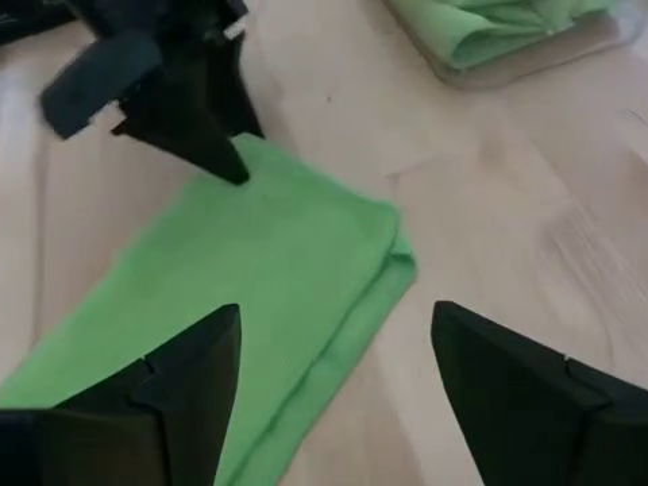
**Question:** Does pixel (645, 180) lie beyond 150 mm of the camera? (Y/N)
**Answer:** Y

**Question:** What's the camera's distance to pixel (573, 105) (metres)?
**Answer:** About 0.295 m

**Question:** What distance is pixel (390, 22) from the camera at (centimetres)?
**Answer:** About 36.0 cm

